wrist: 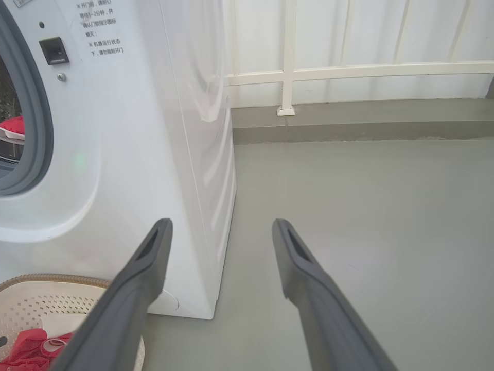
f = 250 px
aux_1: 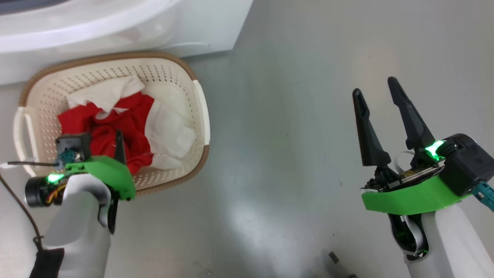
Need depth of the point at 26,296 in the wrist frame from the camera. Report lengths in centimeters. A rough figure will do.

~39 centimetres

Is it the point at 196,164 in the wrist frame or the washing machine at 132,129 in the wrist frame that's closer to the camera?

the washing machine at 132,129 in the wrist frame

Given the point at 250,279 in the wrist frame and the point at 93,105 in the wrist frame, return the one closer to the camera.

the point at 93,105 in the wrist frame

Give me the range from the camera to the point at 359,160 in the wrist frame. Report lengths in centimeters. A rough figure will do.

~94 centimetres

